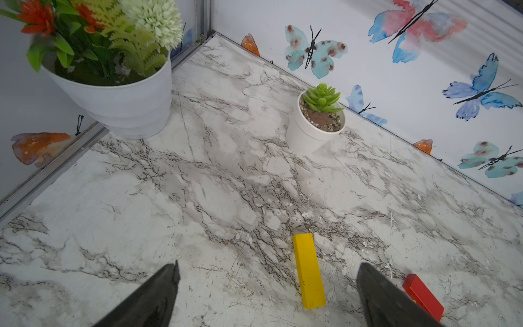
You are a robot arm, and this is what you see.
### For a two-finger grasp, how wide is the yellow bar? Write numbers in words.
Three centimetres

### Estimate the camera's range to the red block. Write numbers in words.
Thirty centimetres

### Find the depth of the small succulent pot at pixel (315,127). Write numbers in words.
Twenty-nine centimetres

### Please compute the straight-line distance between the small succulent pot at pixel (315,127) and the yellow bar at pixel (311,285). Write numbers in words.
Twenty-two centimetres

